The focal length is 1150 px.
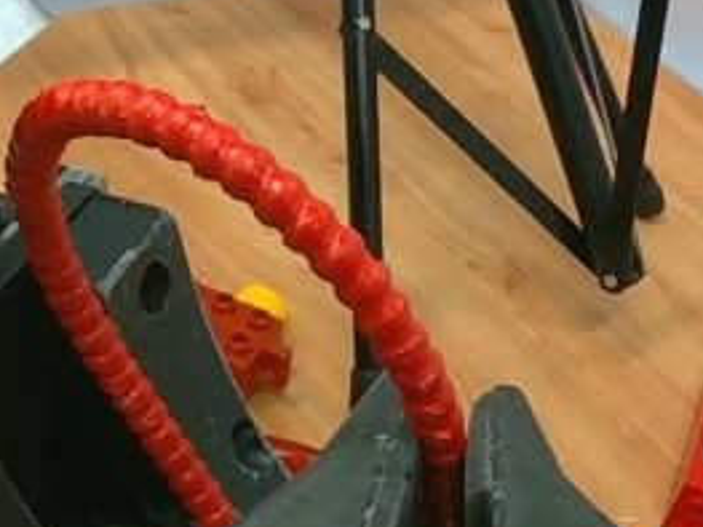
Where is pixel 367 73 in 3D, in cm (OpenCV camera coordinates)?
(0.8, -7.3, 44.3)

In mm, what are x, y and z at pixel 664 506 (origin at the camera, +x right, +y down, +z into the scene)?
(128, 99, 457)

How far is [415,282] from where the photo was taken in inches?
21.22

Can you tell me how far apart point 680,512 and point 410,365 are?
0.358 m

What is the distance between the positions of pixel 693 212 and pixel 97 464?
0.499 metres

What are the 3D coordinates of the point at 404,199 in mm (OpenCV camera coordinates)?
(29, -33, 586)

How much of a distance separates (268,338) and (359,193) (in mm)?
68

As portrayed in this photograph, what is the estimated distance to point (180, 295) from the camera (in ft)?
0.572

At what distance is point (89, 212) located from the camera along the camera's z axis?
171 millimetres

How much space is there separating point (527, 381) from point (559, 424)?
0.026 metres

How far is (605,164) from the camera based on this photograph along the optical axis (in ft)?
1.565

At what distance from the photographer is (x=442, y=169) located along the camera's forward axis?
2.013 feet

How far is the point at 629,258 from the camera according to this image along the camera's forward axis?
19.13 inches

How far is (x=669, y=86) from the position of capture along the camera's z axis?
28.61 inches

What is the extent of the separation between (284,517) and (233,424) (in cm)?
8.8

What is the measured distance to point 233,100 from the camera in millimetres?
628

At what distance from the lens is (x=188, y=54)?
65.7 centimetres
